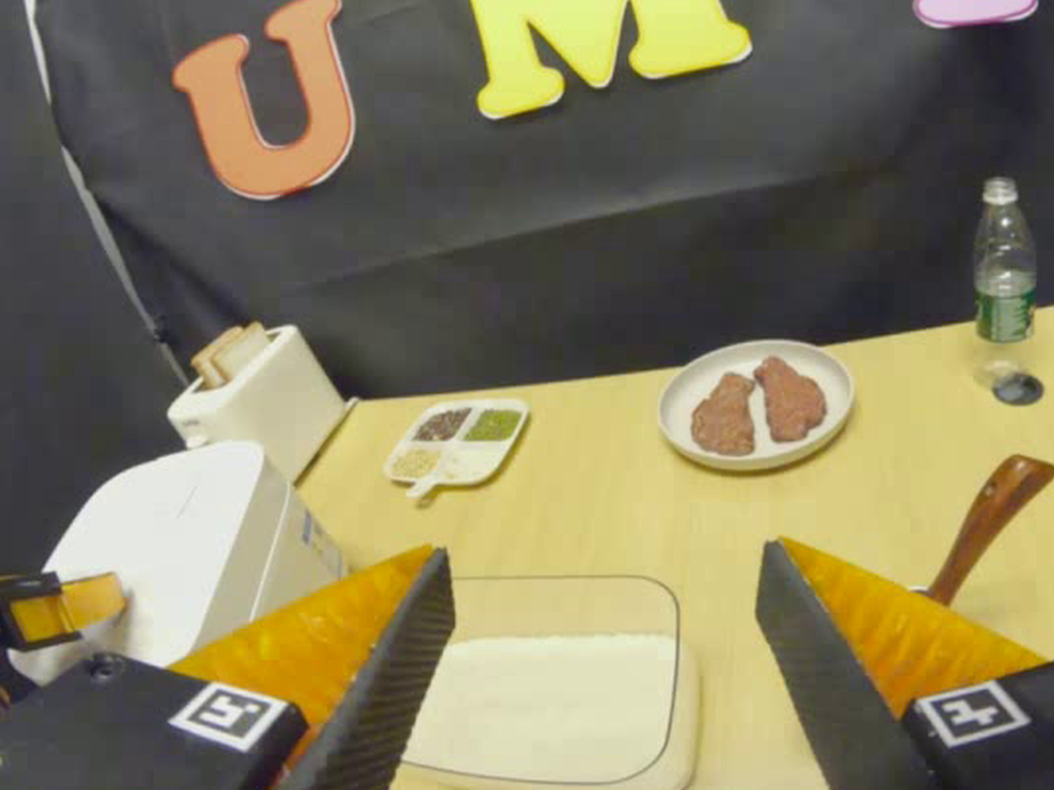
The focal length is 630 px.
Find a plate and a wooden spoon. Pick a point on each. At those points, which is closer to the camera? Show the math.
Plate: at (775, 452), depth ≈ 54.1 cm
Wooden spoon: at (1019, 477), depth ≈ 22.2 cm
Depths: 22.2 < 54.1
Closer: wooden spoon
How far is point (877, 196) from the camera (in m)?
0.732
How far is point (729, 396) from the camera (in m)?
0.662
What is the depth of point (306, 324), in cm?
92.3
